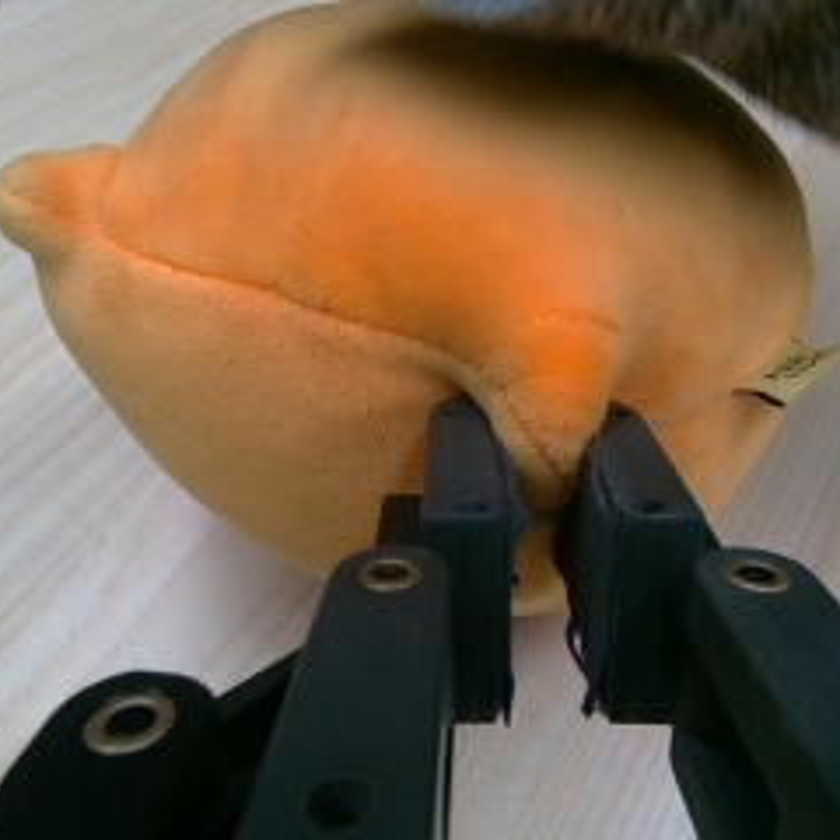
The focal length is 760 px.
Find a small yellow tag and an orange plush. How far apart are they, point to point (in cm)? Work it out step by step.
Small yellow tag: pixel (803, 362), depth ≈ 12.3 cm
Orange plush: pixel (418, 211), depth ≈ 9.3 cm
Offset across the image ≈ 6.3 cm
Depth offset = 12.3 - 9.3 = 3.0 cm
Distance = √(offset across the image² + depth offset²) = √(6.3² + 3.0²) = 7.0 cm
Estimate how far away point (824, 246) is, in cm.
24.8
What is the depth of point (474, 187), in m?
0.093
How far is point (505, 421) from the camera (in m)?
0.091
